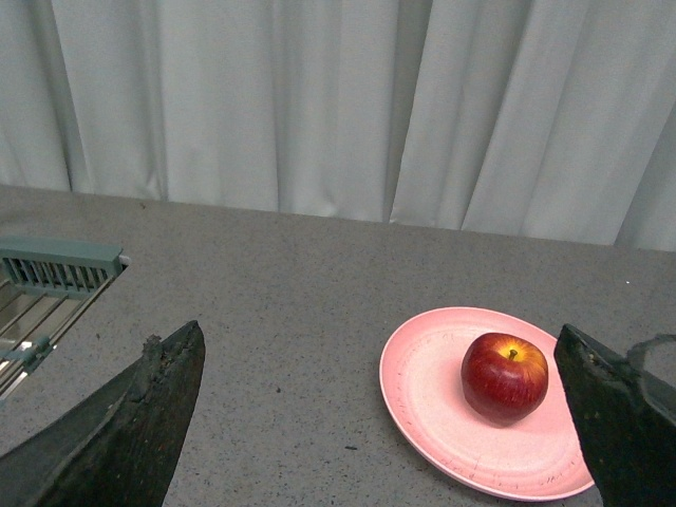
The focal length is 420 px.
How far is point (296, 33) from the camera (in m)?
0.606
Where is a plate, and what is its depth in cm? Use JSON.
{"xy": [423, 391], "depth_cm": 43.6}
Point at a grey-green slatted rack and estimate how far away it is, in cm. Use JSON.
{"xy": [53, 275], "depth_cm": 64.0}
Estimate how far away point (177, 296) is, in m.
0.552
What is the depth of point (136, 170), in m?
0.751
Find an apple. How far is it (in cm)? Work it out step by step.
Pixel: (503, 376)
Endpoints: (484, 418), (523, 339)
Size in the image = √((523 − 484)² + (418 − 339)²) = 88 px
Real size ≈ 8.3 cm
Distance from the camera = focal length × real size ÷ size in the image = 420 × 8.3 ÷ 88 = 39.6 cm
